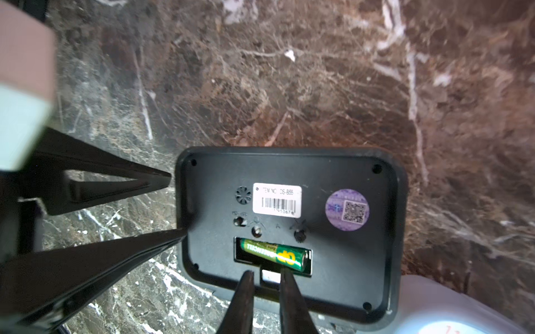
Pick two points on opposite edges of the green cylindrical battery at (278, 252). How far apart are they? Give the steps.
Physical size ≈ 4.1 cm
Edges: (241, 240), (304, 261)
Size in the image = √((304 - 241)² + (261 - 240)²) = 66 px
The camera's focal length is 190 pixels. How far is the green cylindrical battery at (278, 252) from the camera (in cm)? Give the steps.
Distance = focal length × physical size / size in the image = 190 × 4.1 / 66 = 11.8 cm
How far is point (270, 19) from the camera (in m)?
0.148
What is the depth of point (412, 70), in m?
0.123
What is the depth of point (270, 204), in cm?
11.5
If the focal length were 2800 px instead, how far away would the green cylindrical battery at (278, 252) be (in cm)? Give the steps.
Distance = focal length × physical size / size in the image = 2800 × 4.1 / 66 = 173.9 cm
